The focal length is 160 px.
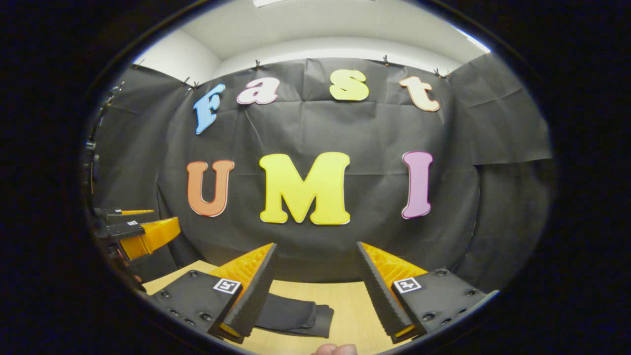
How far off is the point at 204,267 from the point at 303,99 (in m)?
1.11

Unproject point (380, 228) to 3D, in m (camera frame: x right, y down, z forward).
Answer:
(0.249, 0.205, 0.553)

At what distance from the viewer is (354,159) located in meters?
0.59

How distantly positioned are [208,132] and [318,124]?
57.4 centimetres

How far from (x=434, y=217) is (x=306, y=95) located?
887 mm

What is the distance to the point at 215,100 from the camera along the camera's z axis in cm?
66.5

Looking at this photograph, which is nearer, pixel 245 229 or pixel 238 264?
pixel 238 264

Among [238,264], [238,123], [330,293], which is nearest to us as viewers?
[238,264]

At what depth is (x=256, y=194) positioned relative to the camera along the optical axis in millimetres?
591

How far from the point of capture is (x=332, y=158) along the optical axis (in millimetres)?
599

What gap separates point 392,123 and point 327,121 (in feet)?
0.97

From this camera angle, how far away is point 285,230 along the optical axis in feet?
1.89

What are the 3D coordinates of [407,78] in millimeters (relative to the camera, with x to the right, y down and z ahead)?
(543, -697, 613)

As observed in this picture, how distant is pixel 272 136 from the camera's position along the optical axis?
2.005 ft

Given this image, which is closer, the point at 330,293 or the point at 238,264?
the point at 238,264

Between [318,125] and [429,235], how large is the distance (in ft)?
2.50

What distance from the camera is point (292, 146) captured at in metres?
0.61

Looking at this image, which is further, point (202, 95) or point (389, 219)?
point (202, 95)

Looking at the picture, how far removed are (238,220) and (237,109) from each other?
588 millimetres

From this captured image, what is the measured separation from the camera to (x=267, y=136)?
1.999 feet

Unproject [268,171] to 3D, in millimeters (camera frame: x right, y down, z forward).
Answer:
(-186, -45, 594)

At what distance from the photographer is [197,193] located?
0.62m

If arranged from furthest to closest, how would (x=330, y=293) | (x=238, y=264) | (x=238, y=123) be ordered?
(x=238, y=123) → (x=330, y=293) → (x=238, y=264)
